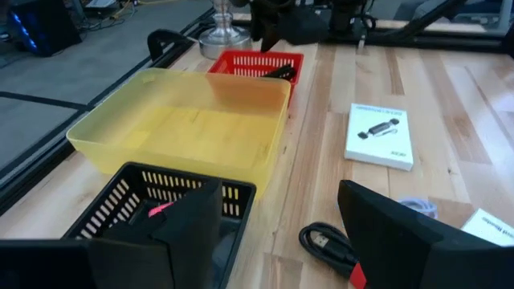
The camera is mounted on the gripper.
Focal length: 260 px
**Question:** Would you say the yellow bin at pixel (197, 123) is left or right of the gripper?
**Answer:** left

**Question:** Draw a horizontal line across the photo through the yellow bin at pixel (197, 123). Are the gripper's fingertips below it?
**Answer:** yes

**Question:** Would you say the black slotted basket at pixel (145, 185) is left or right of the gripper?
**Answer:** left

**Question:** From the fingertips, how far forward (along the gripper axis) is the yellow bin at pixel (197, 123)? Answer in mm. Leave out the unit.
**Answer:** 318

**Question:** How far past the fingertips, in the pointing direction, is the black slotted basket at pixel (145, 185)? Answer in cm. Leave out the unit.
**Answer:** 17.0

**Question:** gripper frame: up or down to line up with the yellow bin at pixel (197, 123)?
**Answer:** down

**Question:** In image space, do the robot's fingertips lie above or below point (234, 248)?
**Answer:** above

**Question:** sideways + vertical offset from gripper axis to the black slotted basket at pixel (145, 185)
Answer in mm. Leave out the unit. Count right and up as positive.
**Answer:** -142, -89

